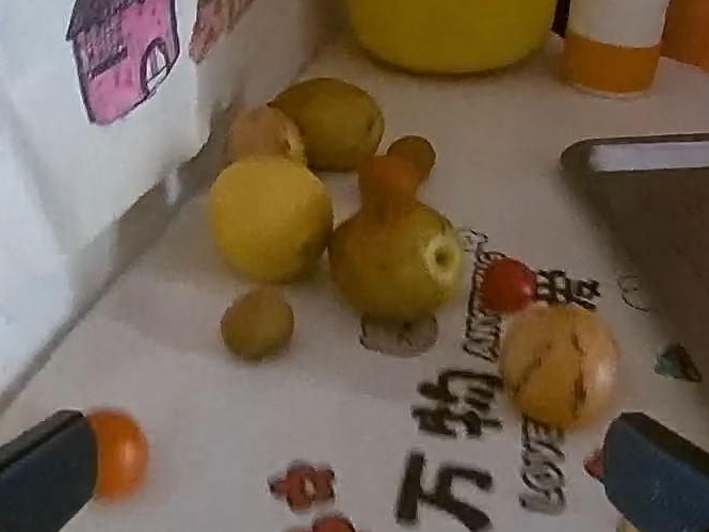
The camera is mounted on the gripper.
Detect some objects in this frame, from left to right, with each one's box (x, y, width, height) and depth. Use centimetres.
1. orange cherry tomato: [86, 408, 62, 91], 23.8 cm
2. small brown fruit: [220, 287, 74, 74], 30.5 cm
3. small brown fruit: [385, 135, 51, 48], 45.0 cm
4. red cherry tomato: [480, 257, 56, 59], 34.0 cm
5. brown round onion: [499, 305, 122, 125], 26.8 cm

